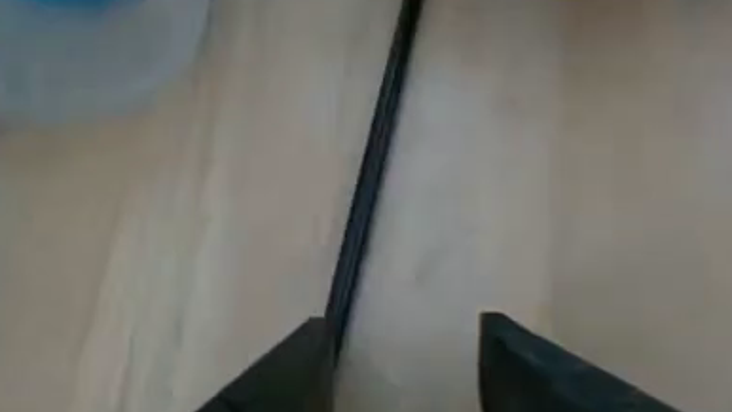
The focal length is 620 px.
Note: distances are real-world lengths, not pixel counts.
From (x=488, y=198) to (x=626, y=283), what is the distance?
3.3cm

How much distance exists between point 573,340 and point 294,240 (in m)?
0.062

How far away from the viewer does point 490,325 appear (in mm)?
102

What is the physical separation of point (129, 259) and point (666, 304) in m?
0.117

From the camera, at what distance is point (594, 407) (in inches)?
2.74

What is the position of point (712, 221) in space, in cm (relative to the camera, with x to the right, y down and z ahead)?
(7.1, 0.3, 12.7)

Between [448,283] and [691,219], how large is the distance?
0.169 feet

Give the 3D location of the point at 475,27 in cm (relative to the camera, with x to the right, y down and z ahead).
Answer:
(2.6, -4.3, 15.0)

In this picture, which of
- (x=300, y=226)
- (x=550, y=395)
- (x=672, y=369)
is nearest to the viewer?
(x=550, y=395)

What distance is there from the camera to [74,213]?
0.489ft

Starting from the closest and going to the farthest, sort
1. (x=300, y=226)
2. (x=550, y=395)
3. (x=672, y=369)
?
(x=550, y=395)
(x=672, y=369)
(x=300, y=226)

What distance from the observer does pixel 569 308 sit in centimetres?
12.5

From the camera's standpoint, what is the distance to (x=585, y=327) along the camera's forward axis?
0.404 ft

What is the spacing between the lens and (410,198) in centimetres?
13.8

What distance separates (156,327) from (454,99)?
86 millimetres

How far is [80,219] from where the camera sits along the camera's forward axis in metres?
0.148

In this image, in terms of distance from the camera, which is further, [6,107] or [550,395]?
[6,107]

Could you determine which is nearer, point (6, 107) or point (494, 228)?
point (494, 228)

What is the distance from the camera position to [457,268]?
13.1cm

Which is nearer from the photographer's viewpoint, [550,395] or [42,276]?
[550,395]

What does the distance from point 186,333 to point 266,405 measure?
0.231 ft

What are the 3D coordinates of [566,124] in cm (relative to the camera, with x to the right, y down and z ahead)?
(4.4, -1.8, 13.9)

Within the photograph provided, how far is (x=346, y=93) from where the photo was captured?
14.9 centimetres
